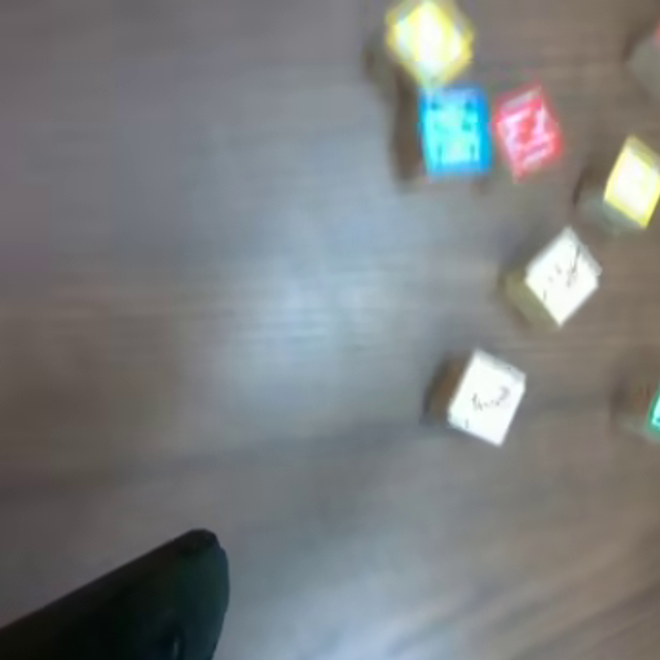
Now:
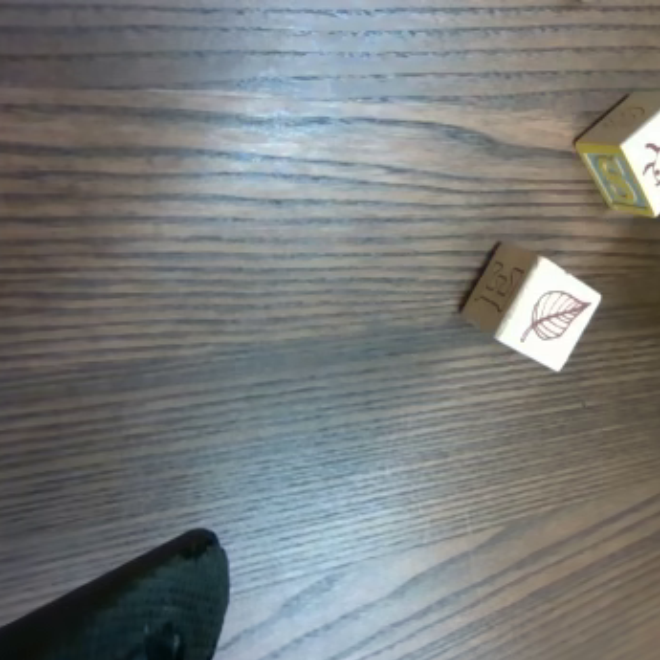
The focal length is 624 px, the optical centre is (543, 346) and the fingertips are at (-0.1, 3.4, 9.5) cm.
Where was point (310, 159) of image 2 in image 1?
[313, 309]
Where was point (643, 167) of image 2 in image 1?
[543, 293]
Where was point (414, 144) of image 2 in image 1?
[383, 292]
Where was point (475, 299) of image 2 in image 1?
[435, 399]
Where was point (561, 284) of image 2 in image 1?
[492, 378]
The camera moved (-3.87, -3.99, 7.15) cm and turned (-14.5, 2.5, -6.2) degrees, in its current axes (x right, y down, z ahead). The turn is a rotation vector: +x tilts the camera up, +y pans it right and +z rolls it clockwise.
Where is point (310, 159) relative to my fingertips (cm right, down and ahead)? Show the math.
Same point in image 1: (313, 309)
Lens distortion: small
Corrected for the turn = (313, 309) rotated by (14.5, -2.5, 6.2) degrees = (283, 114)
Parallax in y = 114 − 159 = -45 px
Pixels from centre = 114 − 346 = -232 px
Depth = (focal length × move down − pixels from centre × move ahead) / parallax = (624 × (-3.99) − (-232) × 7.15) / (-45) = (-2489.76 − (-1658.8)) / (-45) = -830.96 / (-45) = 18.5 cm
Right of the camera = (x − centre x) × depth / focal length = (310 − 543) × 18.5 / 624 = -6.9 cm
Down from the camera = (y − centre y) × depth / focal length = (159 − 346) × 18.5 / 624 = -5.5 cm
From the fingertips = (right, down, depth) − fingertips = (-6.9, -5.5, 18.5) − (-0.1, 3.4, 9.5) = (-6.8, -8.9, 9.0) cm
Between the fingers? no
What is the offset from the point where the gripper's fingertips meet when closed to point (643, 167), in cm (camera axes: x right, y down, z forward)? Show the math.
Same point in image 1: (543, 293)
Lens distortion: small
Corrected for the turn = (543, 293) rotated by (14.5, -2.5, 6.2) degrees = (530, 126)
Parallax in x = 530 − 643 = -113 px
Pixels from centre = 530 − 543 = -13 px
Depth = (focal length × move right − pixels from centre × move ahead) / parallax = (624 × (-3.87) − (-13) × 7.15) / (-113) = (-2414.88 − (-92.95)) / (-113) = -2321.93 / (-113) = 20.5 cm
Right of the camera = (x − centre x) × depth / focal length = (643 − 543) × 20.5 / 624 = 3.3 cm
Down from the camera = (y − centre y) × depth / focal length = (167 − 346) × 20.5 / 624 = -5.9 cm
From the fingertips = (right, down, depth) − fingertips = (3.3, -5.9, 20.5) − (-0.1, 3.4, 9.5) = (3.4, -9.3, 11.0) cm
Between the fingers? no
